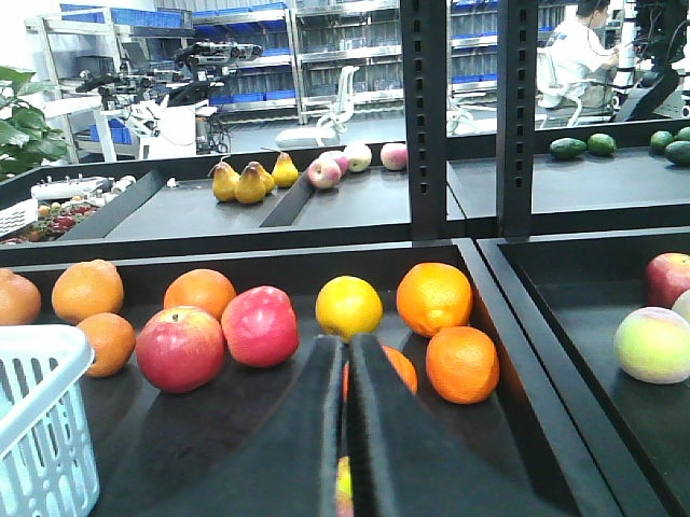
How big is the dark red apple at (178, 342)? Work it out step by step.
True size ≈ 9.5 cm
Opposite edges: (169, 308), (192, 389)
Size in pixels = √((192 − 169)² + (389 − 308)²) = 84 px
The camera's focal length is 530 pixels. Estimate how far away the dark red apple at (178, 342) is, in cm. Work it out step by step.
Distance from the camera = focal length × true size ÷ size in pixels = 530 × 9.5 ÷ 84 = 59.9 cm
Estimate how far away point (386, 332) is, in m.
0.695
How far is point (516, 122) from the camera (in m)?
0.738
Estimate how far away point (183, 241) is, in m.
0.912
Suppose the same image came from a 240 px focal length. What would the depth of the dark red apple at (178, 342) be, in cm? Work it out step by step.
Distance from the camera = focal length × true size ÷ size in pixels = 240 × 9.5 ÷ 84 = 27.1 cm
